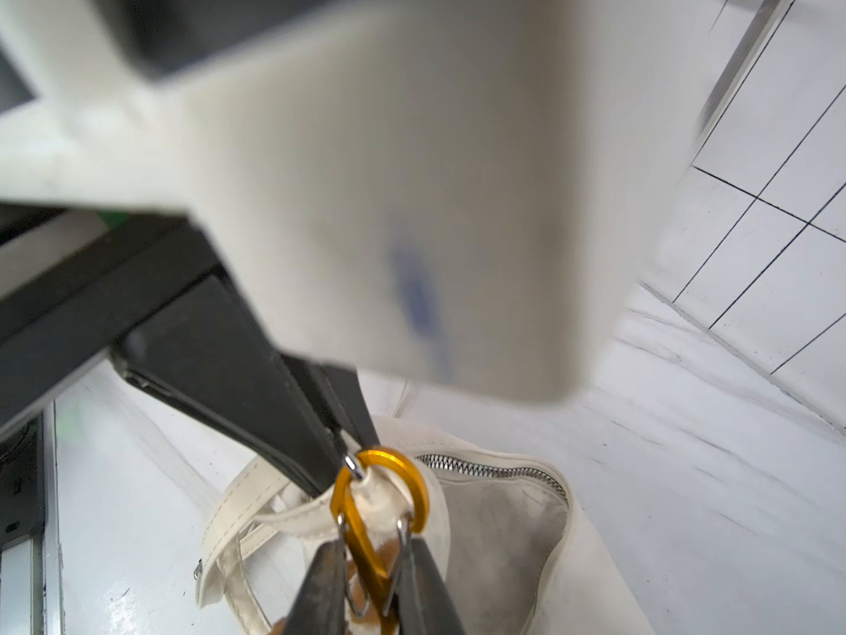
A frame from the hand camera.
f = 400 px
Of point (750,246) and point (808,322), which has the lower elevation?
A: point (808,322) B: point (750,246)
A
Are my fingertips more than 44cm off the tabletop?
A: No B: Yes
A
